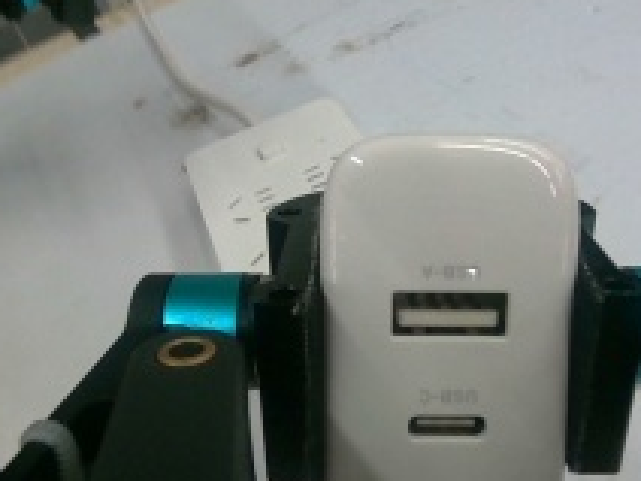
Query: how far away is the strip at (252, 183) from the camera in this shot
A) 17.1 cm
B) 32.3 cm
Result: B) 32.3 cm
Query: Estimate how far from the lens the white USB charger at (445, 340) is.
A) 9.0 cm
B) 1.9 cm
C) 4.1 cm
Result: A) 9.0 cm
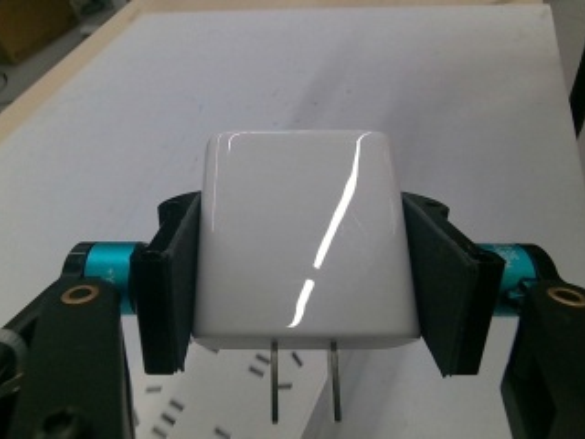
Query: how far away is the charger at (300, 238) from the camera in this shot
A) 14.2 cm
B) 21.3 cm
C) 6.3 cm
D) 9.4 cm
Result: D) 9.4 cm
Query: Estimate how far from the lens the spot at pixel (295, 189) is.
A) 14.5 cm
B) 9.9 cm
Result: B) 9.9 cm
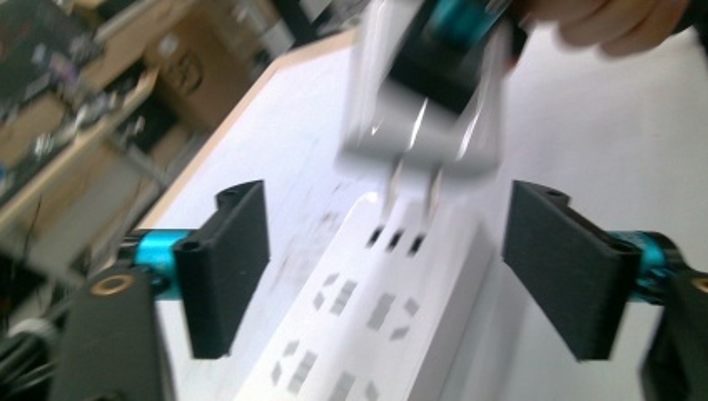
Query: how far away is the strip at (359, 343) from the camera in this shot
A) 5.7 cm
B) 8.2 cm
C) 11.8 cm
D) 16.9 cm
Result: D) 16.9 cm
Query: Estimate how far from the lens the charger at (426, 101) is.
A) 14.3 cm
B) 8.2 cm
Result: A) 14.3 cm
